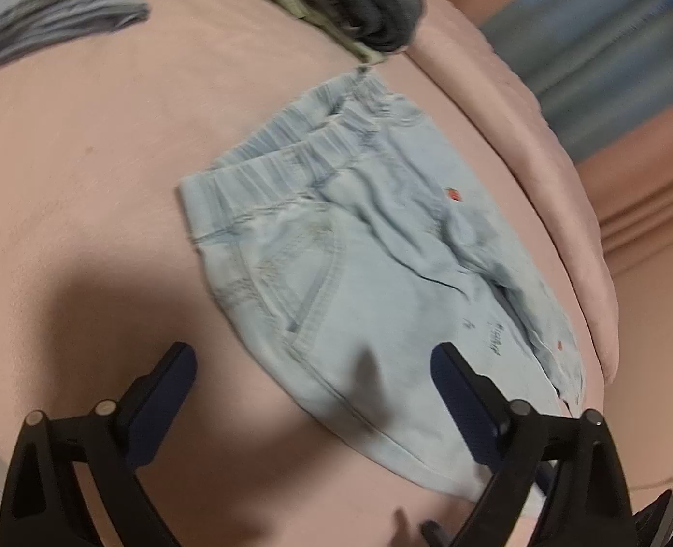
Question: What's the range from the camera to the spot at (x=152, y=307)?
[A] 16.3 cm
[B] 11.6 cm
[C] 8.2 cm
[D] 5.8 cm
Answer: B

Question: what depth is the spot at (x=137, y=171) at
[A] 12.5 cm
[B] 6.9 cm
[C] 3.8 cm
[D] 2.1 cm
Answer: A

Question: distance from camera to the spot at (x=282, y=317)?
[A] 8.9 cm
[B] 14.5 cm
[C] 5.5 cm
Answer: B

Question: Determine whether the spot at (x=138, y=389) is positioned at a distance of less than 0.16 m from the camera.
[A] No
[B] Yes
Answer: B

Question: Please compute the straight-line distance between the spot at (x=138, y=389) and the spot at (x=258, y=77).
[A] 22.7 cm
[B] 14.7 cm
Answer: A

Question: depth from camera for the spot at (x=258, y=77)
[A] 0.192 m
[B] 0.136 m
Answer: A

